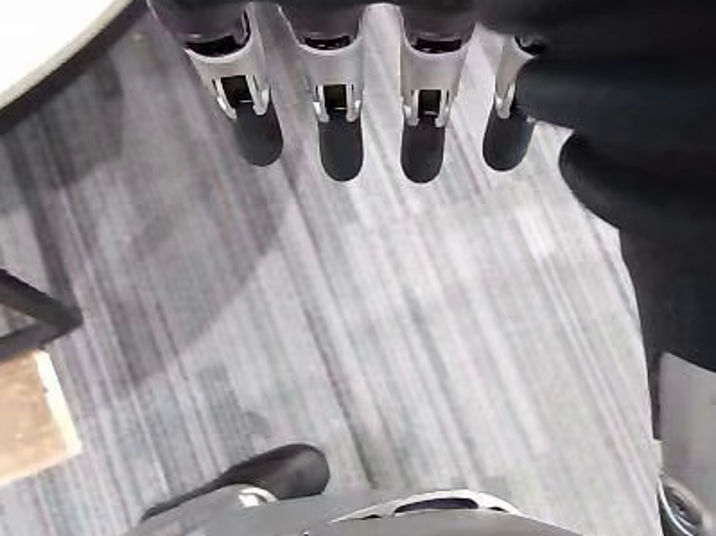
- I need the actual distance from pixel column 663, row 375 to pixel column 33, row 355, not the on-screen one.
- 0.685 meters
- Which of pixel column 521, row 133 and pixel column 659, row 92 is the camera farther from?
- pixel column 521, row 133
- From the camera's point of view, which is nearer: pixel column 336, row 156 or pixel column 641, row 216?
- pixel column 641, row 216
- What is the depth value of pixel column 417, row 235?
- 0.662 meters
